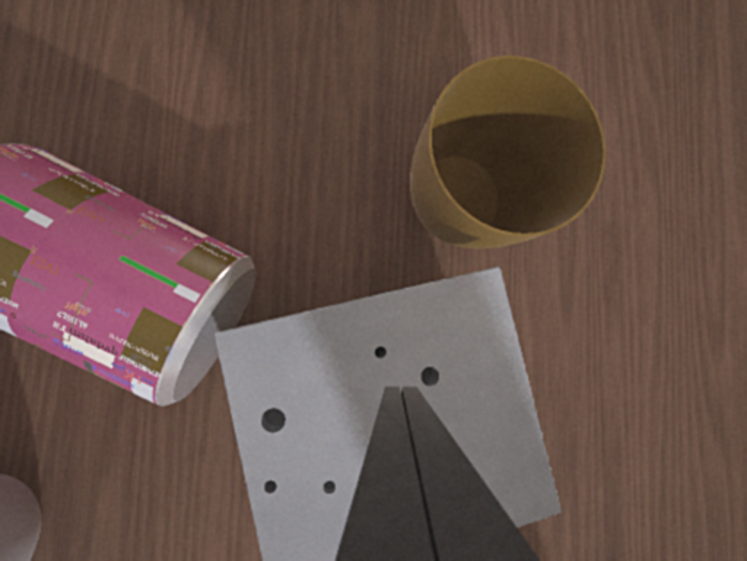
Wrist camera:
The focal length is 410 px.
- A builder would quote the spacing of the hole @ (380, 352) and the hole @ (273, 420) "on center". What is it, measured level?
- 0.05 m.
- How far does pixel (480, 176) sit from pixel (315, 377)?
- 0.16 m.
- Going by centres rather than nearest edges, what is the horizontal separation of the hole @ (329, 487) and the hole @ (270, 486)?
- 0.02 m.
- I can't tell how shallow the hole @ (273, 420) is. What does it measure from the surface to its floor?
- 0.01 m.
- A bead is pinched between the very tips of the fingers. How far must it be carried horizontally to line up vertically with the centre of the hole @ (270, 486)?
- 0.06 m.
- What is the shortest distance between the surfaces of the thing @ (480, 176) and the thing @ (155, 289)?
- 0.08 m.
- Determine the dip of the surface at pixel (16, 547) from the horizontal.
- 77 degrees.
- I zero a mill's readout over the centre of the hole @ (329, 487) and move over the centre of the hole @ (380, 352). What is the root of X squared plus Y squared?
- 0.05 m.
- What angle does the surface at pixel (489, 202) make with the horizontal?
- 1 degree.
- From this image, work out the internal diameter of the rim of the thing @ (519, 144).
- 0.07 m.
